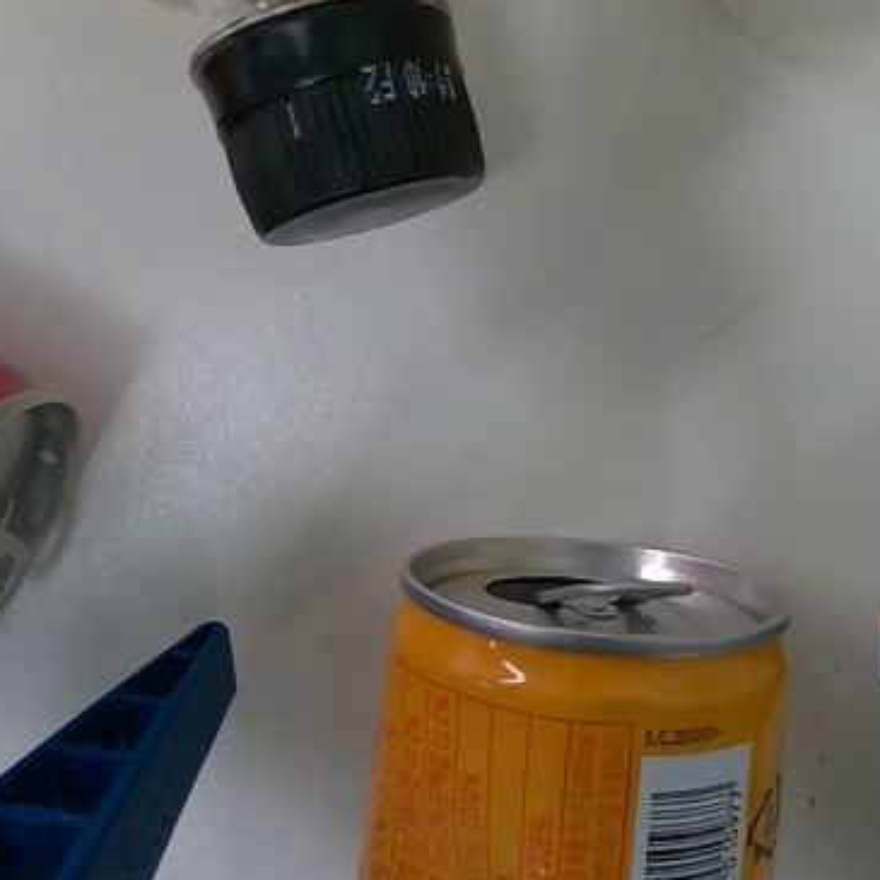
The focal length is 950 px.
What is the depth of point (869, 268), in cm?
15.8
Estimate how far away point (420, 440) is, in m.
0.152
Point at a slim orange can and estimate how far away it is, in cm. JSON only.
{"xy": [579, 845], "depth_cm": 10.2}
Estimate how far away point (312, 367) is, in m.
0.150
